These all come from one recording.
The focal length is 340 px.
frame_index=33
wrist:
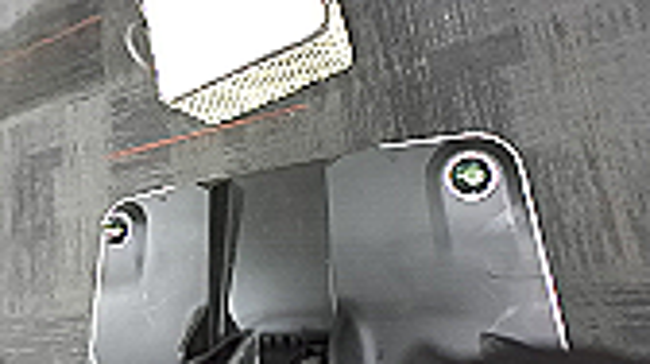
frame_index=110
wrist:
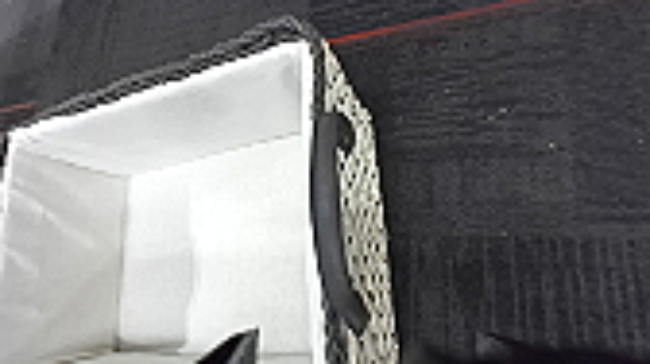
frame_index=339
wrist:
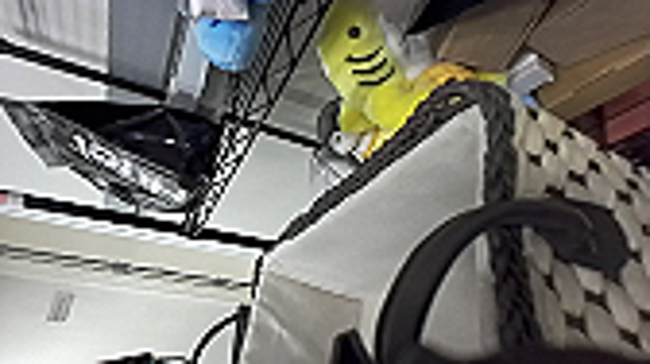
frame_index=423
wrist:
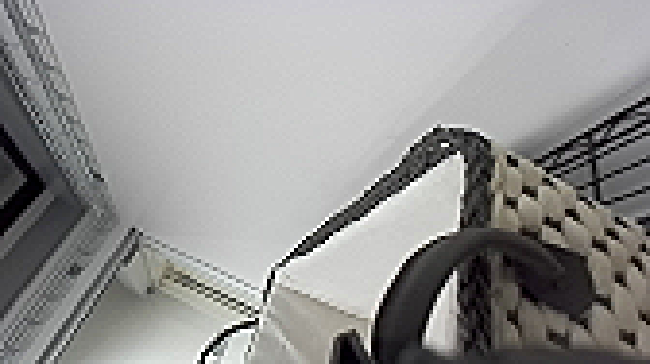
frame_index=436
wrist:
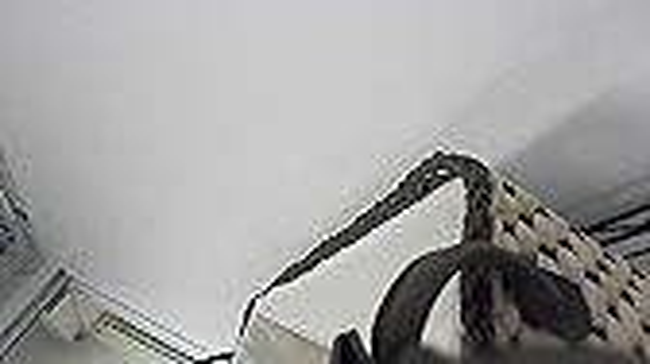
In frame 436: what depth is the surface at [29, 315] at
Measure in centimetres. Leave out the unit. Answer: 126.7
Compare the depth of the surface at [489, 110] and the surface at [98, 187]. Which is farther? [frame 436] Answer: surface at [98, 187]
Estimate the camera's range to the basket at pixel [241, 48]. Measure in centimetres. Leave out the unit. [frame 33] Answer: 62.9
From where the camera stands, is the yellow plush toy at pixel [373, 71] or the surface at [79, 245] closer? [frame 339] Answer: yellow plush toy at pixel [373, 71]
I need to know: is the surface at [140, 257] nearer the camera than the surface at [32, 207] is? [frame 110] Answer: no
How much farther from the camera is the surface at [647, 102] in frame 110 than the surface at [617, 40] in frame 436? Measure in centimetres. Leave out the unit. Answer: 8.9
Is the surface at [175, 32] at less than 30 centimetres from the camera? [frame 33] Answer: no
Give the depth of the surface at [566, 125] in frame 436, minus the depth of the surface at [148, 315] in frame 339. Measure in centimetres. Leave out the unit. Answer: -250.0
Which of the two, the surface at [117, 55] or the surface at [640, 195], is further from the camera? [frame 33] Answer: surface at [117, 55]
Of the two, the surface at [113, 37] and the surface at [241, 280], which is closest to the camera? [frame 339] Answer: surface at [113, 37]
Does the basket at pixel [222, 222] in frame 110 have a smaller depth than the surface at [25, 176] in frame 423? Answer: yes
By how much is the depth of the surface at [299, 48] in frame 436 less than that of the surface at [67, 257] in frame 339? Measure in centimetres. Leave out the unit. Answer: 234.9
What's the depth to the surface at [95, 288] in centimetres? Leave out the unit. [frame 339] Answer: 267.2
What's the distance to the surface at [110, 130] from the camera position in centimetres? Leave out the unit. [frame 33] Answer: 97.9
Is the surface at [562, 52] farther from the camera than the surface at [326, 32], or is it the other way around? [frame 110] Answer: surface at [326, 32]
